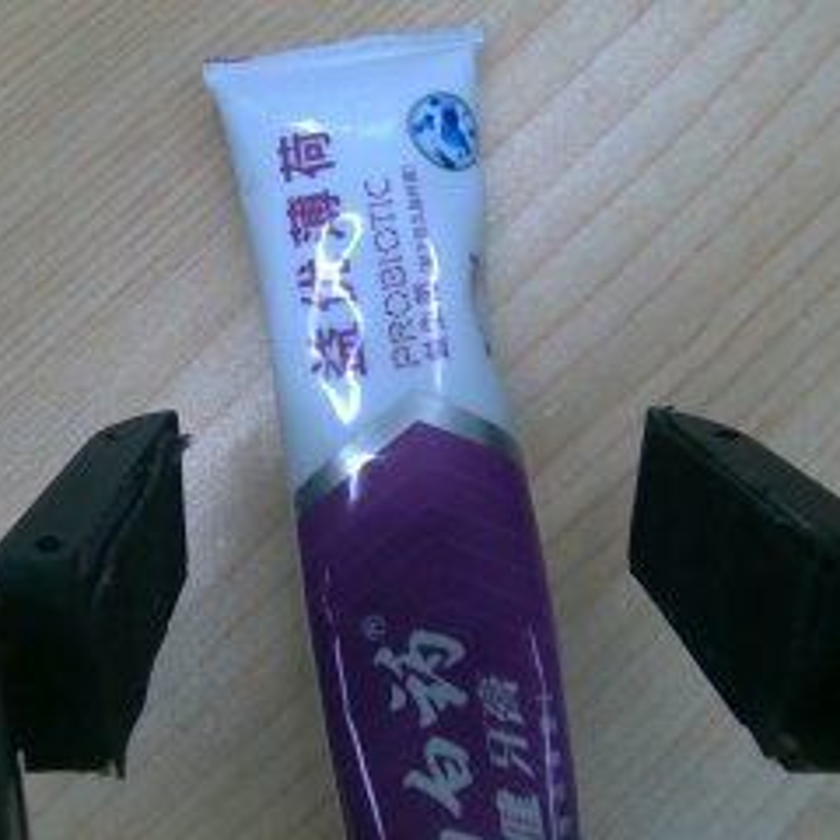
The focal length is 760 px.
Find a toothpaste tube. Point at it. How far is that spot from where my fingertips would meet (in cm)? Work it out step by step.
Where the fingertips would meet: at (394, 470), depth ≈ 11.4 cm
Toothpaste tube: at (348, 113), depth ≈ 11.7 cm
Forward = object depth - fingertip depth = 11.7 - 11.4 = 0.3 cm
Right of the fingertips ≈ -0.7 cm
Down from the fingertips ≈ -5.5 cm
Distance = sqrt(forward^2 + right^2 + down^2) = sqrt(0.3^2 + (-0.7)^2 + (-5.5)^2) = 5.6 cm
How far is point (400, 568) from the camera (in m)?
0.109
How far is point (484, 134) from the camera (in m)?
0.132
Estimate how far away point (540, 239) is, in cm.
13.0
